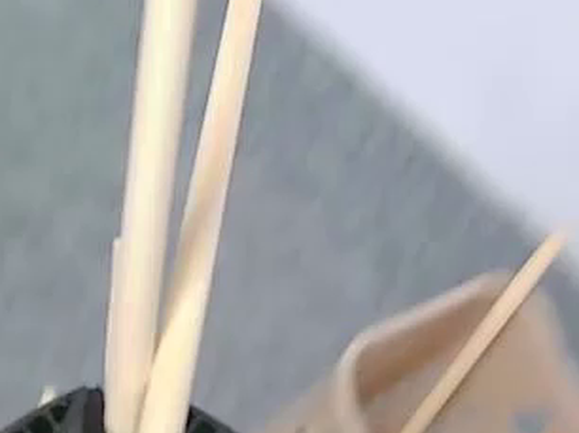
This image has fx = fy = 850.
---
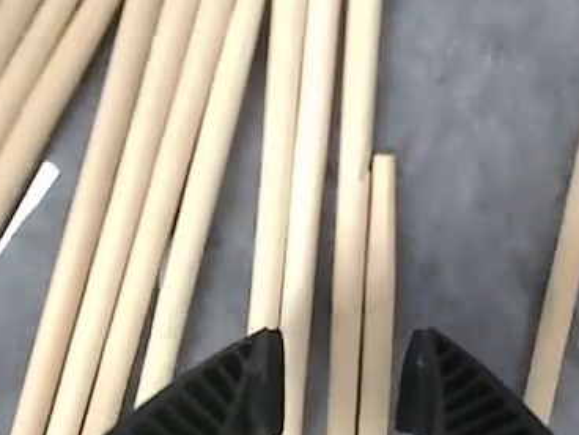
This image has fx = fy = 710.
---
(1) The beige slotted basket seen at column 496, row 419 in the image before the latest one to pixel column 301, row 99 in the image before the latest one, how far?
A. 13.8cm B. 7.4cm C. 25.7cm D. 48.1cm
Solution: C. 25.7cm
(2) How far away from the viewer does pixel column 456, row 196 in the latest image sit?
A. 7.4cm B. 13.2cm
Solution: B. 13.2cm
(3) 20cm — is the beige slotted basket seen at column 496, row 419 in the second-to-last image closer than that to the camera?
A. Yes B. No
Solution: B. No
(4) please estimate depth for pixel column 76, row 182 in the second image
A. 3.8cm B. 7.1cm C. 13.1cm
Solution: C. 13.1cm
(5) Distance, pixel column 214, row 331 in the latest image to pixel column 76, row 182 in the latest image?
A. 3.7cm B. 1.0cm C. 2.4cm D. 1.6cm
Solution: A. 3.7cm
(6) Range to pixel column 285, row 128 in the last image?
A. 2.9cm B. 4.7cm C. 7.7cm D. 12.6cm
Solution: D. 12.6cm
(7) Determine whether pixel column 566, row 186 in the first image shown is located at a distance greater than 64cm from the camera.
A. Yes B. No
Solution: B. No
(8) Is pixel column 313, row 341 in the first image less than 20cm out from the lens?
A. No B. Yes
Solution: A. No
